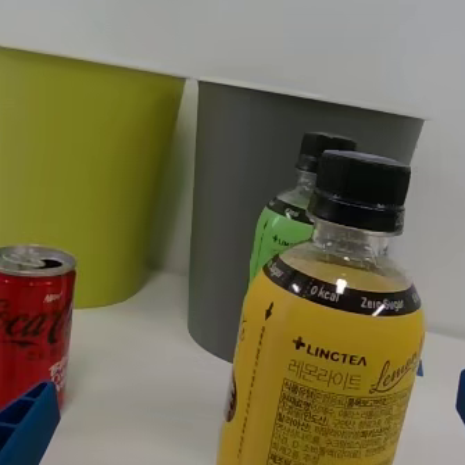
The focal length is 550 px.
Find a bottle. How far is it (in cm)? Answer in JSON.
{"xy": [326, 357], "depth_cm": 16.2}
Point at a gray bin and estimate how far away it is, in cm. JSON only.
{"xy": [243, 150], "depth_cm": 41.1}
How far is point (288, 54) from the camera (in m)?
0.563
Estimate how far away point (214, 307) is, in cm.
46.3
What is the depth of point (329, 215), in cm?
17.2
